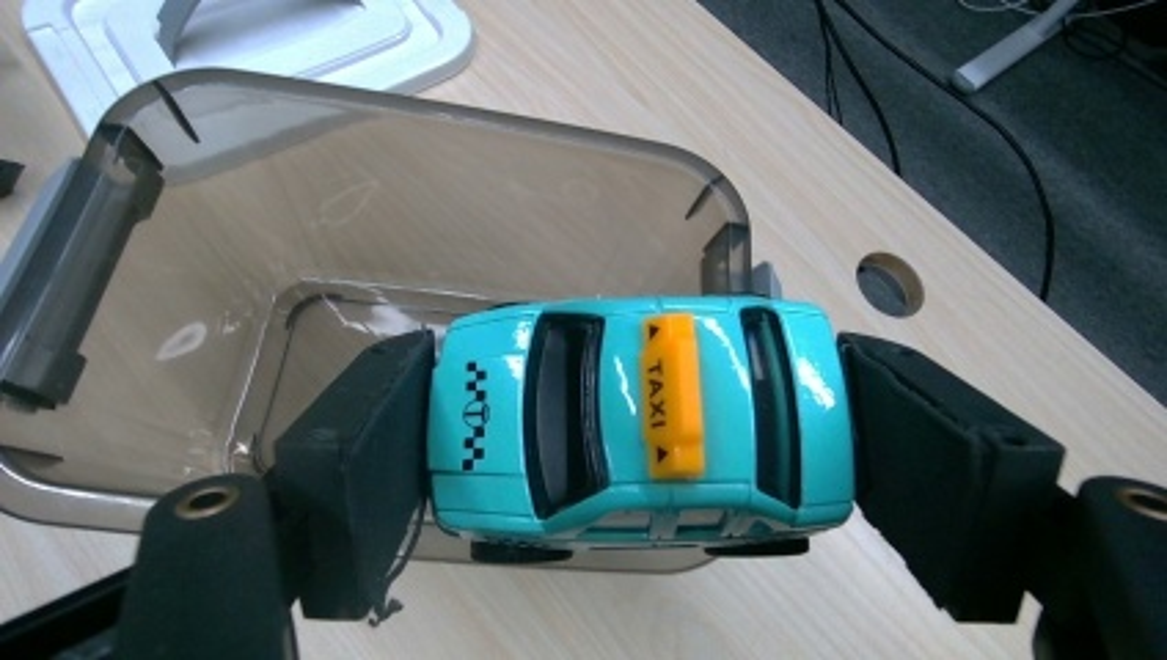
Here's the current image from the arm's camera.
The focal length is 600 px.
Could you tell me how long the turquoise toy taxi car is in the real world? 0.057 m.
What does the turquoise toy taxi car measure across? 0.033 m.
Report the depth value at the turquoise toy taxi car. 0.077 m.
